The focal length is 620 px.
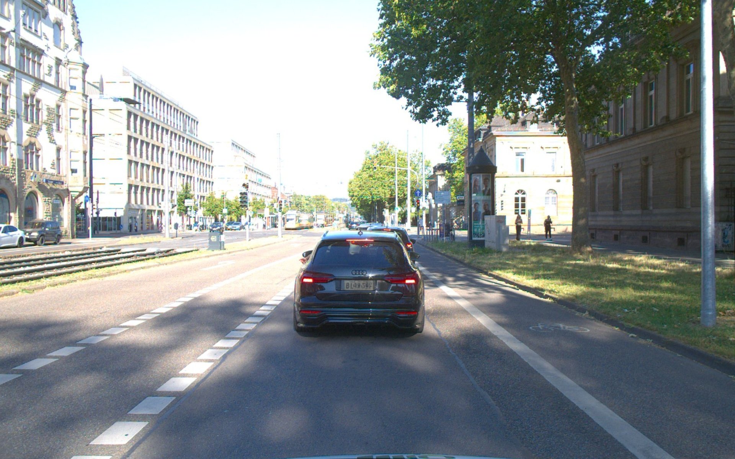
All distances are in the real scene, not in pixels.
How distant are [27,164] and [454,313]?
48.2 metres

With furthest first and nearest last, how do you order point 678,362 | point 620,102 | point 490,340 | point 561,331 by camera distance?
point 620,102 > point 561,331 > point 490,340 > point 678,362

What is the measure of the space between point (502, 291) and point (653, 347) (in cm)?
679

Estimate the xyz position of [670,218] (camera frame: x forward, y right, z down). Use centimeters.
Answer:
(2806, 1348, -31)

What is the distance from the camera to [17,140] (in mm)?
47134

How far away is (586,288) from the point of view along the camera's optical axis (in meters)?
13.3

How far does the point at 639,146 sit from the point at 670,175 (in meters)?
3.46

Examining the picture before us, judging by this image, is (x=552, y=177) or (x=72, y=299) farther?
(x=552, y=177)

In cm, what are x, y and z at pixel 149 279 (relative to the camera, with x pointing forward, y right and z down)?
(1660, -602, 137)

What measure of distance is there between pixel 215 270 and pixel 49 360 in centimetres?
1305

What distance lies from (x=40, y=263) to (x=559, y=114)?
74.3ft

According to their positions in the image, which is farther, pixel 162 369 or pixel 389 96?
pixel 389 96

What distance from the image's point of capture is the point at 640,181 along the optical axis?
102ft

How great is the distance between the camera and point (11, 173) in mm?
46360

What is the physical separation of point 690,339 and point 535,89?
19936 millimetres

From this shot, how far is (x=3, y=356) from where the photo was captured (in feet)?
23.1

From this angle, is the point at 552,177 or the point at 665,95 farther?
the point at 552,177

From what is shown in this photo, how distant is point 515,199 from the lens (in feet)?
240

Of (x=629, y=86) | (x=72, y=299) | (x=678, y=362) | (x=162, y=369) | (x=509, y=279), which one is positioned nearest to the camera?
(x=162, y=369)

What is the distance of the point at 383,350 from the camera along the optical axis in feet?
25.2

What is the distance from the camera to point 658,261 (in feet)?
62.8

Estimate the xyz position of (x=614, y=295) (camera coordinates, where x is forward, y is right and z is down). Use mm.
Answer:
(11860, 4621, 1267)

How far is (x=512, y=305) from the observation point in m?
12.1
